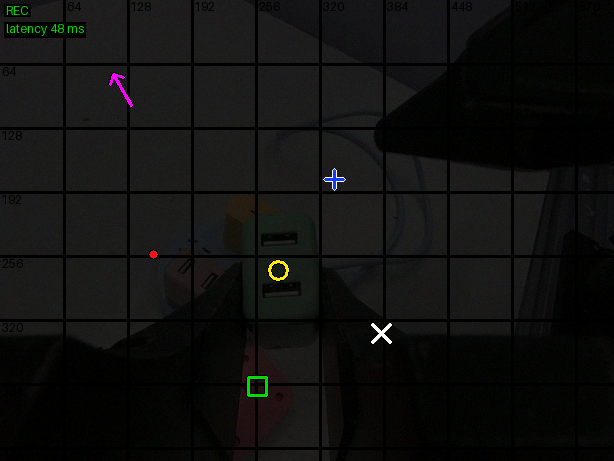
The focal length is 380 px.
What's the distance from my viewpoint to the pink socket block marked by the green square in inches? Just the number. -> 10.3
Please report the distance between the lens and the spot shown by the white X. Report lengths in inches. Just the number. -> 3.2
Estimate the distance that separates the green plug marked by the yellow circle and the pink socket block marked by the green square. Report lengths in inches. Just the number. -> 6.7
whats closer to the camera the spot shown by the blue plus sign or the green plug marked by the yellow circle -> green plug marked by the yellow circle
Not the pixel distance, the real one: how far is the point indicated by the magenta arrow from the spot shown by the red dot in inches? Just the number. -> 10.5
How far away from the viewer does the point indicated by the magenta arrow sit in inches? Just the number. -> 17.7
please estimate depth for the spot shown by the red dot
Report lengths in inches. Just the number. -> 12.6
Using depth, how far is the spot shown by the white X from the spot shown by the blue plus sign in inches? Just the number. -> 14.1
